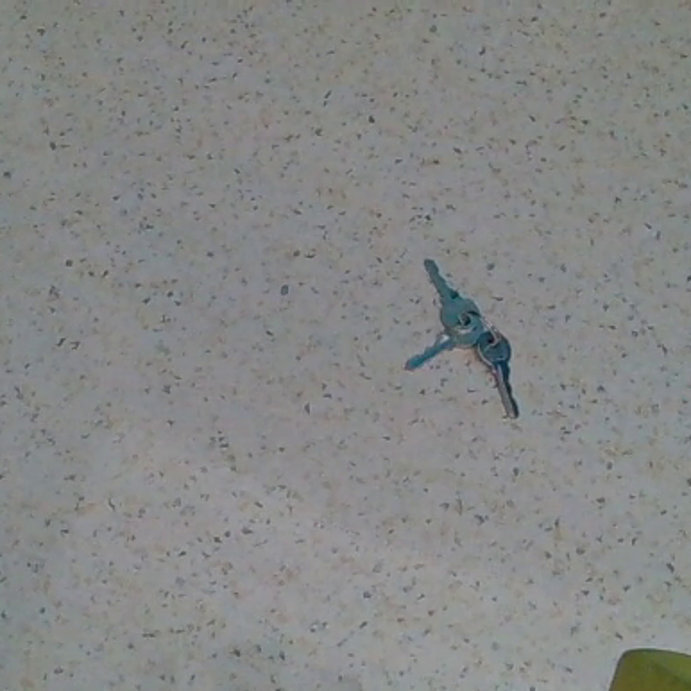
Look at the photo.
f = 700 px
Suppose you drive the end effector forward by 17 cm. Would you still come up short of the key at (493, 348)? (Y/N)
Y.
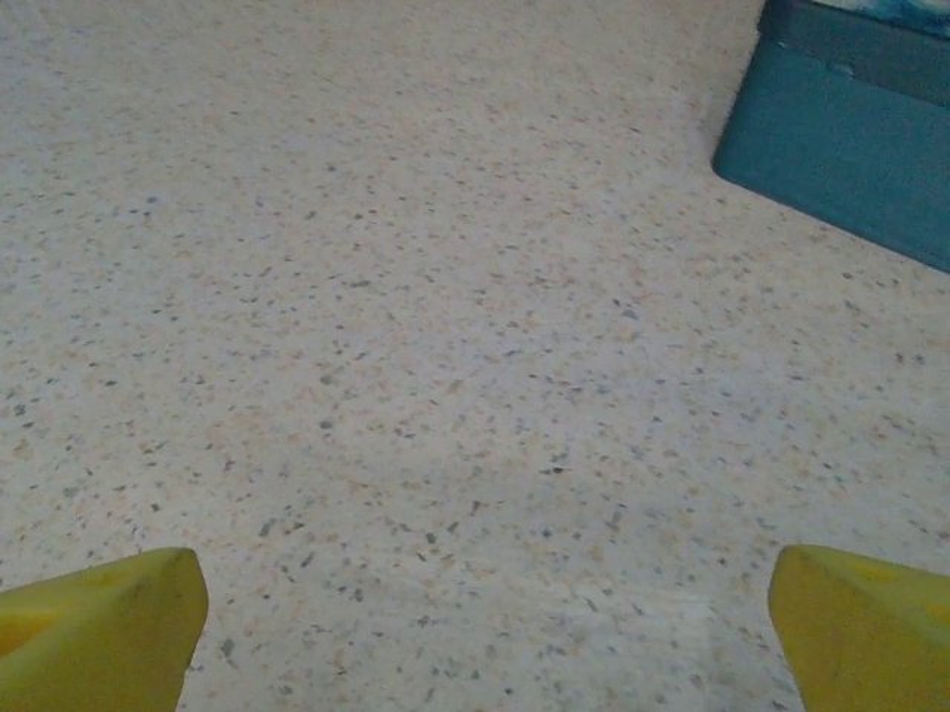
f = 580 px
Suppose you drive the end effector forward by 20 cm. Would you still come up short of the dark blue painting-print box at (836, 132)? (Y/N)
N.
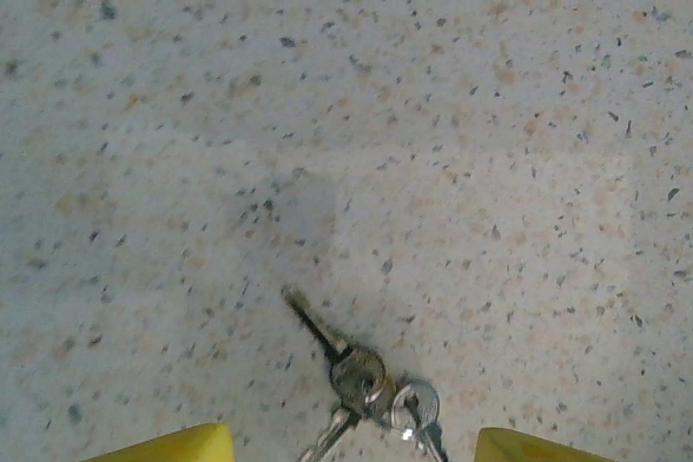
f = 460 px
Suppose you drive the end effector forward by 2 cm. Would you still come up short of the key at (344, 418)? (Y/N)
Y.
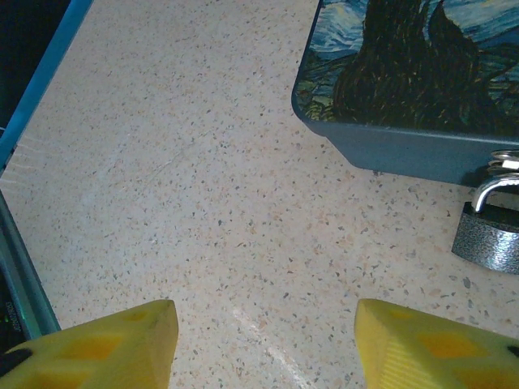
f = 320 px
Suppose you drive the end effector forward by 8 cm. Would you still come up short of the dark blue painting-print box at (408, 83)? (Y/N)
N.
